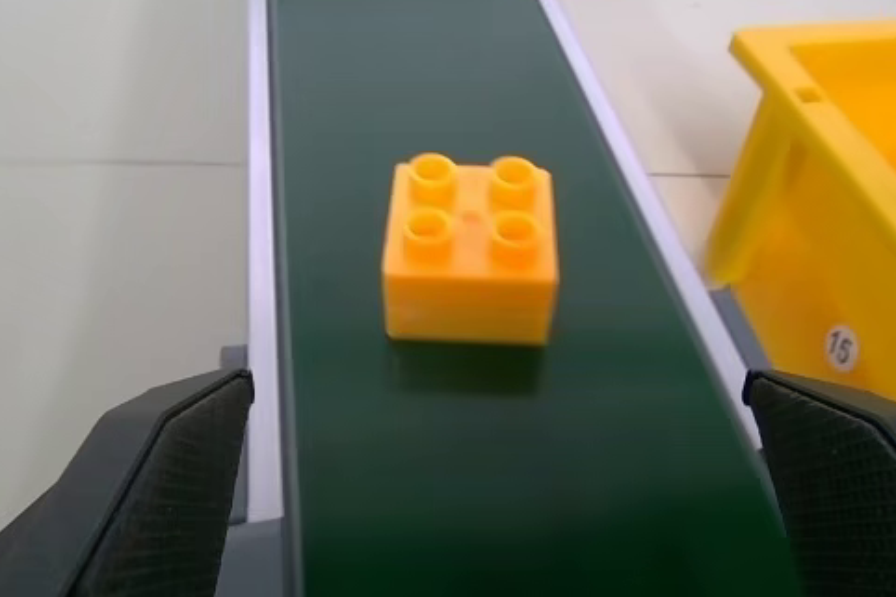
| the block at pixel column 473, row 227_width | 3.0 centimetres. |
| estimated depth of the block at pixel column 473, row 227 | 13.3 centimetres. |
